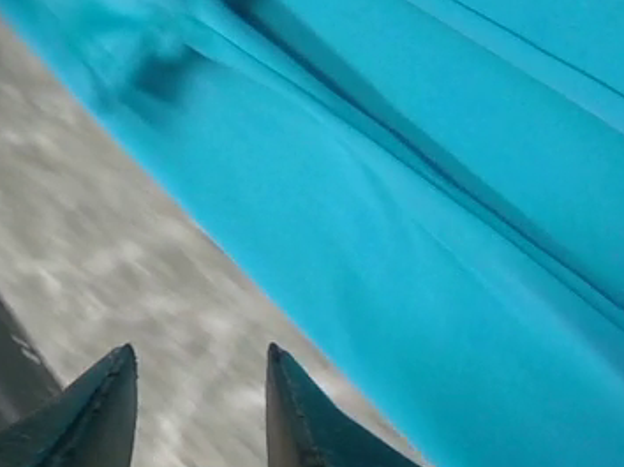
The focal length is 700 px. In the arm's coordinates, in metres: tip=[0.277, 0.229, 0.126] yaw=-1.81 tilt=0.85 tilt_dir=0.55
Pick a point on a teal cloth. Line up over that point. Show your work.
Teal cloth: pixel (459, 97)
Where the gripper would land: (421, 253)
Error right in the picture ≈ 0.007 m
Error up in the picture ≈ 0.051 m
Picture right, in the arm's axes = (cos(yaw), sin(yaw)) = (cos(-1.81), sin(-1.81)) = (-0.237, -0.972)
Picture up, in the arm's axes = (-sin(yaw), cos(yaw)) = (0.972, -0.237)
Move = error right × picture right + error up × picture up = 0.007 × (-0.237, -0.972) + 0.051 × (0.972, -0.237) = (0.048, -0.019) m
Target = tip + move = (0.277, 0.229) + (0.048, -0.019) = (0.325, 0.210) m
Distance to move = √(0.048² + (-0.019)²) = 0.052 m
Lined up to begin with (within 0.02 m)? 0.052 ≥ 0.02, so no
